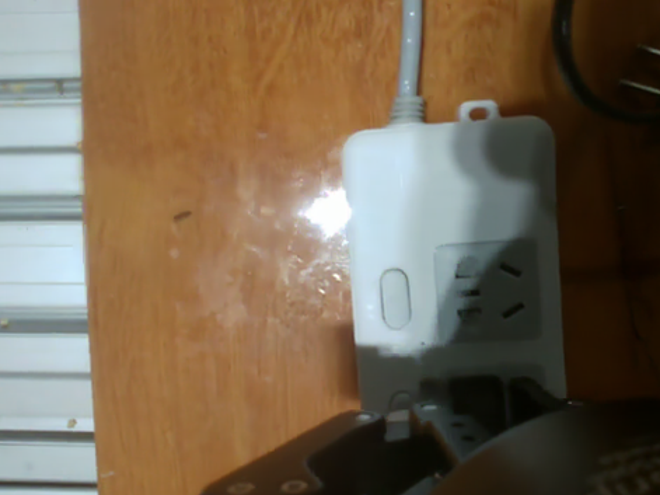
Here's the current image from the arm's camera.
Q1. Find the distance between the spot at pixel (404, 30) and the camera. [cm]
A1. 23cm.

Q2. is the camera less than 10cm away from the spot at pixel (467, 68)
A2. Nope.

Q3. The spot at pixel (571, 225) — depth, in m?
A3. 0.23m.

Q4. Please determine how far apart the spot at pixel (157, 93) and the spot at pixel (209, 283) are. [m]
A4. 0.08m.

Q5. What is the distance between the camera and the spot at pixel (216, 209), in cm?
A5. 25cm.

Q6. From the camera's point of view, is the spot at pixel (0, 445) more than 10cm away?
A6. Yep.

